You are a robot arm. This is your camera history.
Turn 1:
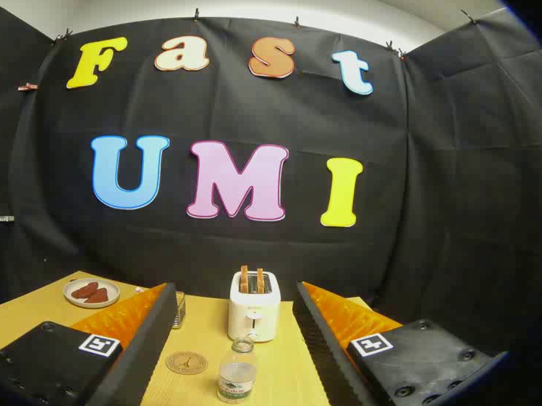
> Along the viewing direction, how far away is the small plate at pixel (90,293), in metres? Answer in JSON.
{"estimate_m": 0.580}
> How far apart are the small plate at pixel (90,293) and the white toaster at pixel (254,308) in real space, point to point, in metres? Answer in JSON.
{"estimate_m": 0.558}
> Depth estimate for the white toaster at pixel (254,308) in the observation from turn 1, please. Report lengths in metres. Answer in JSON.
{"estimate_m": 0.492}
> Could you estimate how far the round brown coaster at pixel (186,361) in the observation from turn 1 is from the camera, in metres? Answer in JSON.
{"estimate_m": 0.390}
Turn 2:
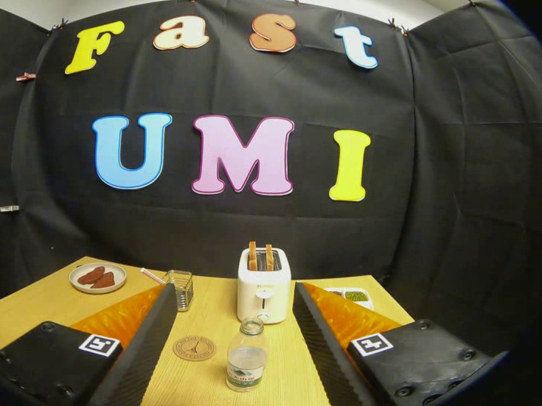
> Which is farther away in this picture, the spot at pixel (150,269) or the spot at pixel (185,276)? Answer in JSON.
{"estimate": "spot at pixel (150,269)"}
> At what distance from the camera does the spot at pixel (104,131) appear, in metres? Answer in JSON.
{"estimate_m": 0.714}
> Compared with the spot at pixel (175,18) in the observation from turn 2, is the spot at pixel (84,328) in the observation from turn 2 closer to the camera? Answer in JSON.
{"estimate": true}
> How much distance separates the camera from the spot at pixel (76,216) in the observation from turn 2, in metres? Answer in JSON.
{"estimate_m": 0.763}
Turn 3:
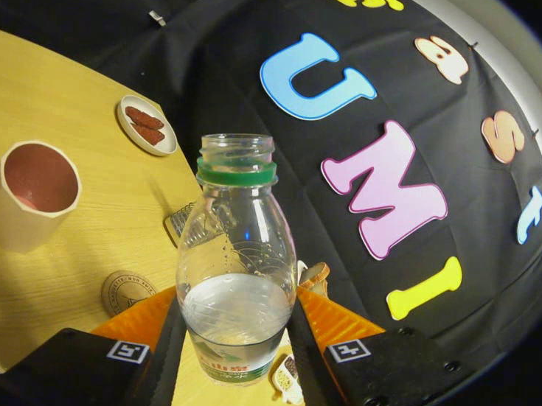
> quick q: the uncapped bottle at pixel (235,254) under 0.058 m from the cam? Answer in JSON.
{"estimate": false}
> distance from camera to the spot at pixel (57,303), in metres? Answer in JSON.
{"estimate_m": 0.148}
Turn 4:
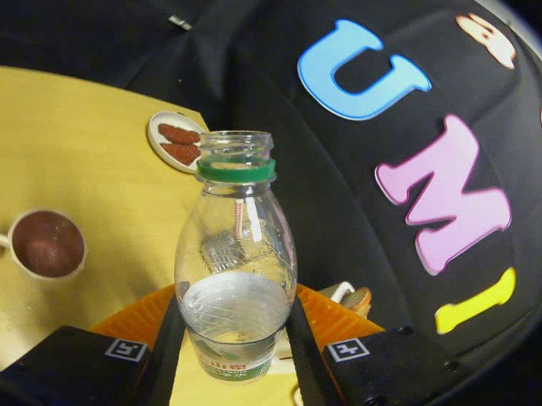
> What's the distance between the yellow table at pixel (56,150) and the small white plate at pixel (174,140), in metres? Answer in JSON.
{"estimate_m": 0.299}
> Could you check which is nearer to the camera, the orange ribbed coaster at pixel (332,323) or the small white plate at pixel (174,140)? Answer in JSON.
{"estimate": "orange ribbed coaster"}
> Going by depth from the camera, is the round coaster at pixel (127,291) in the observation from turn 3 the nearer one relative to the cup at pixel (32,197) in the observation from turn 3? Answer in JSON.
{"estimate": false}
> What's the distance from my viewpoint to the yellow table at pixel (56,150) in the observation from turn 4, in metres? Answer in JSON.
{"estimate_m": 0.281}
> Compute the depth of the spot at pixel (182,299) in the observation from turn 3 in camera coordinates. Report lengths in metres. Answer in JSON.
{"estimate_m": 0.104}
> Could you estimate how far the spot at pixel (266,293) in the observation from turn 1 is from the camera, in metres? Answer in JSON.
{"estimate_m": 0.547}
